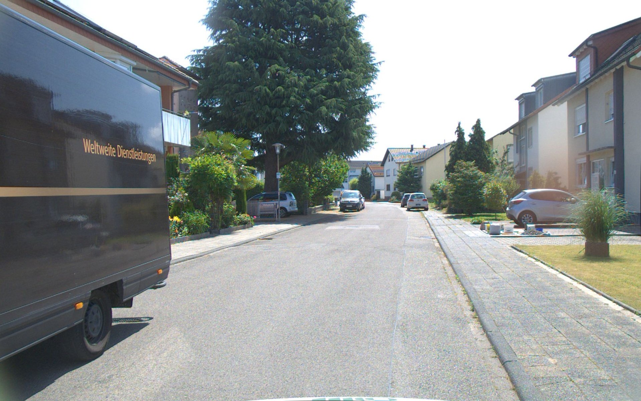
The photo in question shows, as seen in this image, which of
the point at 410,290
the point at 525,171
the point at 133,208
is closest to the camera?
the point at 133,208

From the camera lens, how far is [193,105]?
35.4 meters

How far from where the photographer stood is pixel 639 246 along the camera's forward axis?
44.3 ft

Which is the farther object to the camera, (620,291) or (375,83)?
(375,83)

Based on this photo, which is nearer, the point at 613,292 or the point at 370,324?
the point at 370,324

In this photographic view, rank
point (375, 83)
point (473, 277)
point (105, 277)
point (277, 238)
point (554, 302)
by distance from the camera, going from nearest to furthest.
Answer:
1. point (105, 277)
2. point (554, 302)
3. point (473, 277)
4. point (277, 238)
5. point (375, 83)

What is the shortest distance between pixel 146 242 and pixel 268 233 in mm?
16108

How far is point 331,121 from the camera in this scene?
1362 inches

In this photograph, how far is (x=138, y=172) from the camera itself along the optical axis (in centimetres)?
596

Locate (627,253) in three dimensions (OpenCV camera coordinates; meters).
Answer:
(6.72, 1.20, 12.02)

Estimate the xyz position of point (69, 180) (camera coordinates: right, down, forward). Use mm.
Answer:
(-2159, -138, 4546)

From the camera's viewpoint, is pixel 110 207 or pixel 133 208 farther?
pixel 133 208

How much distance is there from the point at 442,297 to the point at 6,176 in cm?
611

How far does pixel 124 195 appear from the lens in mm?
5610

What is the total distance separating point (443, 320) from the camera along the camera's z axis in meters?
6.69

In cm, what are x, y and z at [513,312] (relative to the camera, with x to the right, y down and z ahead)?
(242, 141, 694)

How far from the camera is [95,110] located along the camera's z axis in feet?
16.5

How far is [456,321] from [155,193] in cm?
394

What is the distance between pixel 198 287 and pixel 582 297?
19.8 ft

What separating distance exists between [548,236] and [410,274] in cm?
886

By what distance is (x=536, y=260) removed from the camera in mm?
11523

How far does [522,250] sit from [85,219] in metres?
11.2

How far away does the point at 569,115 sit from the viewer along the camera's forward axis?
30.9 m
